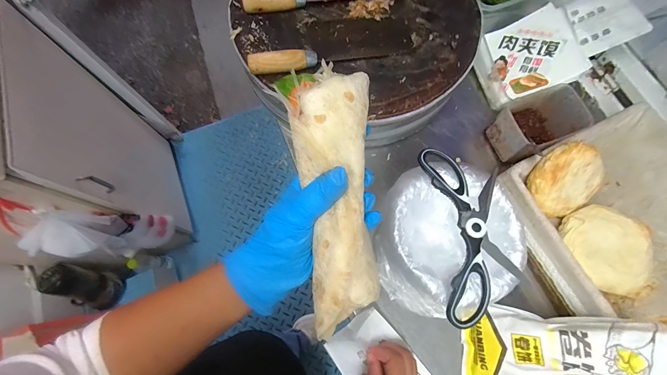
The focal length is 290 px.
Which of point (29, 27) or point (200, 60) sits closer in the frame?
point (29, 27)

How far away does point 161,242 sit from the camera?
3.003 feet

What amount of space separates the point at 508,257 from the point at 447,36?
1.075ft

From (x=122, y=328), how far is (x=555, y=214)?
1.748 ft

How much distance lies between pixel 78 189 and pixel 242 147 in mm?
789

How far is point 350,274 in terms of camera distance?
230 mm

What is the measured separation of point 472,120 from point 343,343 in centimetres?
41.2

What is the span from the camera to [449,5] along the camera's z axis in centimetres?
45.7

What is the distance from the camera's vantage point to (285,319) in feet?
3.71

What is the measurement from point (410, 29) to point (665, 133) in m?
0.40

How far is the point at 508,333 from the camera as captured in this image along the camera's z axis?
0.36 m

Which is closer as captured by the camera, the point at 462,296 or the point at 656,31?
the point at 462,296

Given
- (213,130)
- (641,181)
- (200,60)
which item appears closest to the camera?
(641,181)

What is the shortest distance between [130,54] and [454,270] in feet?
8.23

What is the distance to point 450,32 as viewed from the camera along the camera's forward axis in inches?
17.32

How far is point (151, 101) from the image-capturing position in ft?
5.95

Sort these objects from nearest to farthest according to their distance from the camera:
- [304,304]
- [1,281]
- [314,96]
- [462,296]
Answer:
[314,96], [462,296], [1,281], [304,304]

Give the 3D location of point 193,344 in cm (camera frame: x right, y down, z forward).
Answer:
(-12.8, 14.4, 26.5)

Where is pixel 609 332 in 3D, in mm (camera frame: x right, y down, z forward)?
(301, 158, 314)

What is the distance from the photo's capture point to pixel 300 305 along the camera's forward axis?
114.6 cm

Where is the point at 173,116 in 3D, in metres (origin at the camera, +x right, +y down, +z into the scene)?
(-0.999, -0.444, 1.803)

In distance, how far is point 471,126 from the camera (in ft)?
1.63

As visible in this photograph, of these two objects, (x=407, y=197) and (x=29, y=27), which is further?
(x=29, y=27)
